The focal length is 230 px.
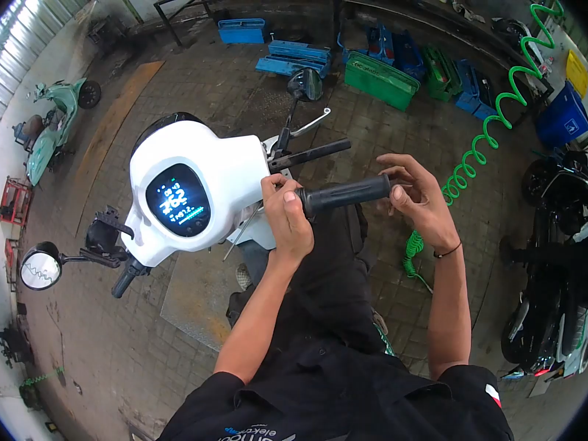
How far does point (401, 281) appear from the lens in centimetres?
126.1

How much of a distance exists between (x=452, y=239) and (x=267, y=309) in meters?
0.302

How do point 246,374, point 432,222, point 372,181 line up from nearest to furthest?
point 432,222 < point 372,181 < point 246,374

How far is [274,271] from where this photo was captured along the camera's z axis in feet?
1.152

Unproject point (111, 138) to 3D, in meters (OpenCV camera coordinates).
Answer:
(-2.008, -0.903, 1.784)

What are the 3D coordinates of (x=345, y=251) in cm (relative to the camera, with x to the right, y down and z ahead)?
(12.3, 7.3, 52.6)

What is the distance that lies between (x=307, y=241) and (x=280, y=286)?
0.089m

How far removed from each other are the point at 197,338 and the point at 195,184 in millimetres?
1364

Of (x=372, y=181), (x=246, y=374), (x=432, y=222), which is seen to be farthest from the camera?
(x=246, y=374)

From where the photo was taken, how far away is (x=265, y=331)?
0.356 meters

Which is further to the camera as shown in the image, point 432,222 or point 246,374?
point 246,374

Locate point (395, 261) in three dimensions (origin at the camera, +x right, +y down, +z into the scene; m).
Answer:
(0.626, 0.249, 1.282)

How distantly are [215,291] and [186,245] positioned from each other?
3.543ft

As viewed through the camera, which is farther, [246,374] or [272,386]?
[246,374]

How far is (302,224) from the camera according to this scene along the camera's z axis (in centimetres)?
31.0

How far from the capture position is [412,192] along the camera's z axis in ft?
1.058

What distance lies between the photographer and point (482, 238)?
1.145m

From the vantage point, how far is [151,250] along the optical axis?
380mm

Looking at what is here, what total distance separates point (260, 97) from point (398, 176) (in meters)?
1.625

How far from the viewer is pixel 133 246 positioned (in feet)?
1.225

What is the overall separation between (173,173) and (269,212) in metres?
0.185

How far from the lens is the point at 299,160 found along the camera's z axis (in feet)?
1.305
